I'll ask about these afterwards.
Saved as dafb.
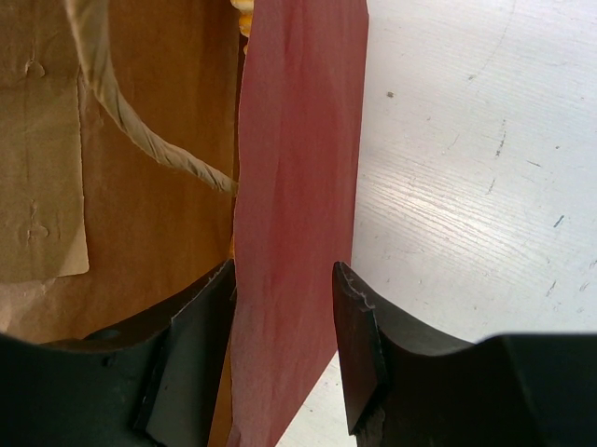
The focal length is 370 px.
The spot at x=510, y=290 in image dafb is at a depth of 33.0 centimetres.
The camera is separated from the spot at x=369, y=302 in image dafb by 10.1 centimetres.
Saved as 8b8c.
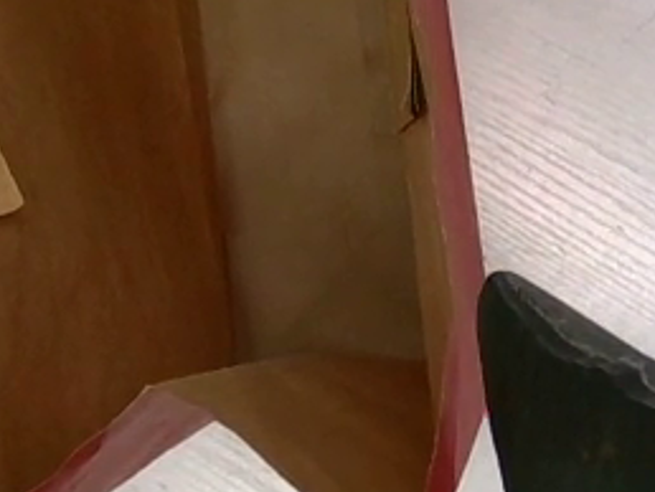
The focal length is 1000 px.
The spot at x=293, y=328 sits 44.1 centimetres from the camera.
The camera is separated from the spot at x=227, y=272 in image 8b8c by 43.8 centimetres.
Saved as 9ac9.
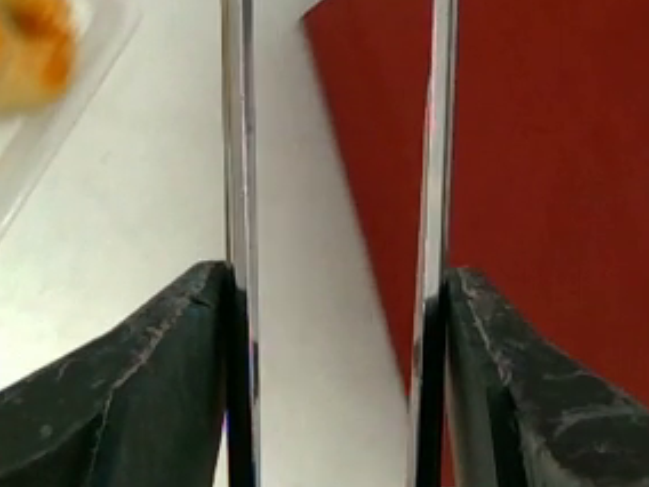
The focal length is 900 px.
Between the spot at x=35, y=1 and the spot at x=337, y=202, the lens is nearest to the spot at x=35, y=1.
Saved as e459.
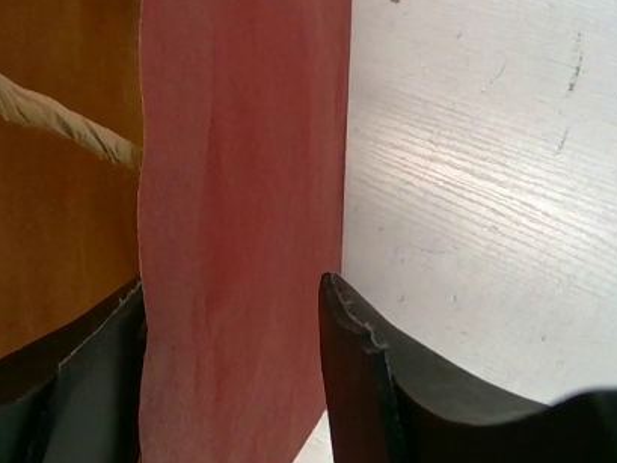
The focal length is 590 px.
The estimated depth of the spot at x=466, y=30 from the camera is 35.2 centimetres.
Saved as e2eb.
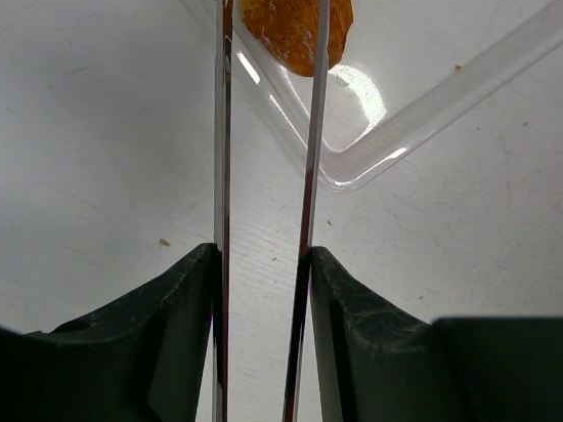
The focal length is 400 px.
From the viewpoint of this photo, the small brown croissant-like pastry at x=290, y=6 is 20.8 centimetres away.
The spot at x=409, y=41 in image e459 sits 35.8 centimetres from the camera.
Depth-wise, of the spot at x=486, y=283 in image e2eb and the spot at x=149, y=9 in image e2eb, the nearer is the spot at x=149, y=9 in image e2eb.
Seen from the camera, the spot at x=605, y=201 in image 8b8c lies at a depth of 42.6 centimetres.
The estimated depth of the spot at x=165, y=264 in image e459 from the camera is 11.5 centimetres.
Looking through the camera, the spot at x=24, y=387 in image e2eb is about 3.4 centimetres away.
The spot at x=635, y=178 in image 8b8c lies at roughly 42.4 centimetres from the camera.
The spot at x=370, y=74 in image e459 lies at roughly 36.3 centimetres from the camera.
